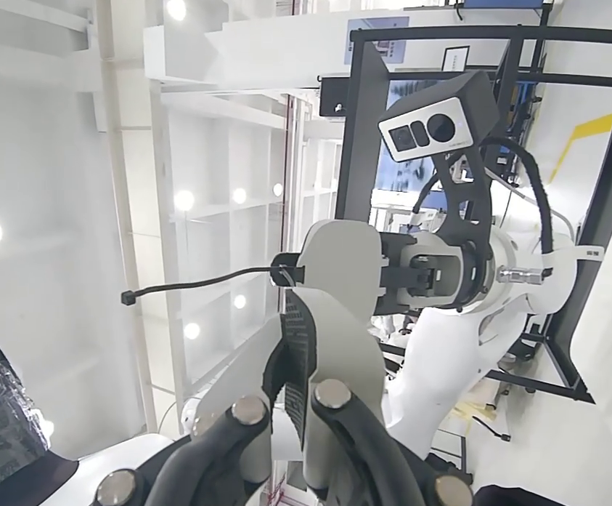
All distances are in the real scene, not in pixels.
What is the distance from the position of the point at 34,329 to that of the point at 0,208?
3.358ft

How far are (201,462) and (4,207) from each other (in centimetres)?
342.4

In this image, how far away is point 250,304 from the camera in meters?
4.706

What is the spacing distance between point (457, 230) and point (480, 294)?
0.185ft

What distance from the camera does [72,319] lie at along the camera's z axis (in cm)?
309.7

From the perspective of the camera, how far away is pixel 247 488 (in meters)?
0.079

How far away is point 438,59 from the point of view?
310.9 centimetres

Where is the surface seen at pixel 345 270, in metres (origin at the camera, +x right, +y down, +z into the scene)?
(0.020, 0.012, 0.197)

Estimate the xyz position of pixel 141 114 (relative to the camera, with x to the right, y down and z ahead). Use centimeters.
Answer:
(-143.2, -115.7, 306.6)

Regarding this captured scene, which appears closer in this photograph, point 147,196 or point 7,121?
point 7,121

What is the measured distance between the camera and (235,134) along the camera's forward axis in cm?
428.6

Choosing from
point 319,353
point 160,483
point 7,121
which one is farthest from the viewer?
point 7,121

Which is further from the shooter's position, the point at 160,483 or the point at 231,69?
the point at 231,69

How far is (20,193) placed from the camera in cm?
267.9

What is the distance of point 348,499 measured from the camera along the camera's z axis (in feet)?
0.243

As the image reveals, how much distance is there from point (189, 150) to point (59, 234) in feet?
4.776

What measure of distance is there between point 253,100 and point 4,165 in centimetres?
258.1

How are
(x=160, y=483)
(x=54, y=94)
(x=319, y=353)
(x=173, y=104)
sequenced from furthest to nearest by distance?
(x=173, y=104)
(x=54, y=94)
(x=319, y=353)
(x=160, y=483)

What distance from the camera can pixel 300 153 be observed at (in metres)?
4.615

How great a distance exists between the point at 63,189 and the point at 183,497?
3.599m

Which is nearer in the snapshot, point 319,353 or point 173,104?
point 319,353

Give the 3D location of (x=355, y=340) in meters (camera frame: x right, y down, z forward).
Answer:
(0.013, 0.025, 0.095)

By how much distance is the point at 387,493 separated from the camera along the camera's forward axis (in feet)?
0.201
